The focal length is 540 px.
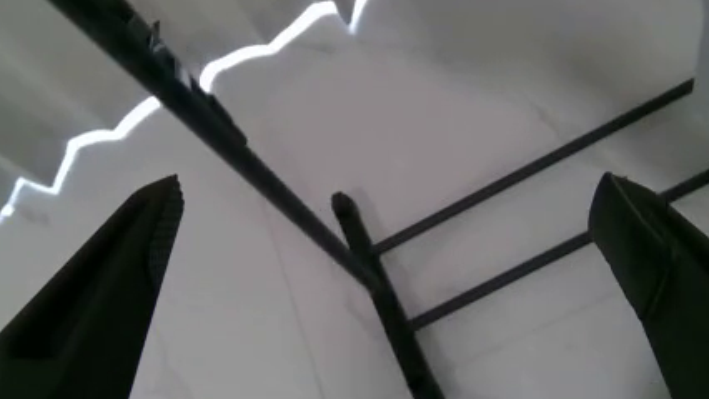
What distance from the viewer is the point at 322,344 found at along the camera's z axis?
2.883 feet

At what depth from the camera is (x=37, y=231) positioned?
1210 millimetres

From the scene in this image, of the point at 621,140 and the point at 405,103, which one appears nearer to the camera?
the point at 621,140

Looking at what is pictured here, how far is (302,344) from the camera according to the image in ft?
2.918

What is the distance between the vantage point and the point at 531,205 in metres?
0.867

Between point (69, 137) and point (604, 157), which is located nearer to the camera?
point (604, 157)

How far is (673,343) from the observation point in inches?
6.86

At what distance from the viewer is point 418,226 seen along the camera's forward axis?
2.986ft

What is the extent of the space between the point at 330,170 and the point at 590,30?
20.94 inches

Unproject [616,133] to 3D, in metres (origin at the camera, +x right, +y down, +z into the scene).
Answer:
(0.419, -0.105, 0.874)

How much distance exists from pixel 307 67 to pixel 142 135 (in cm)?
41.4

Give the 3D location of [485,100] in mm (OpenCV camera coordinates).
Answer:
(236, -179, 985)

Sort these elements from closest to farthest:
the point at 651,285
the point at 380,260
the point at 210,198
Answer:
the point at 651,285 < the point at 380,260 < the point at 210,198

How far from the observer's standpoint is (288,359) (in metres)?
0.887

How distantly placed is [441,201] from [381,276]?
16.5 centimetres

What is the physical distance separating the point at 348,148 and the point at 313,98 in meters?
0.158

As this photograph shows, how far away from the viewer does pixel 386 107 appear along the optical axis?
3.447ft

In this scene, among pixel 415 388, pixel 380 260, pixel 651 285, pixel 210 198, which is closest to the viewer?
pixel 651 285

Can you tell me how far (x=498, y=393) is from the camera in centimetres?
76.4

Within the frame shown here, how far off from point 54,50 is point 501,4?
888mm

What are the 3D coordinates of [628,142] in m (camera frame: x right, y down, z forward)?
(0.431, -0.090, 0.860)

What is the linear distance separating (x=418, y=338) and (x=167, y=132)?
0.737m

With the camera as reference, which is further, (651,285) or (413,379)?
(413,379)
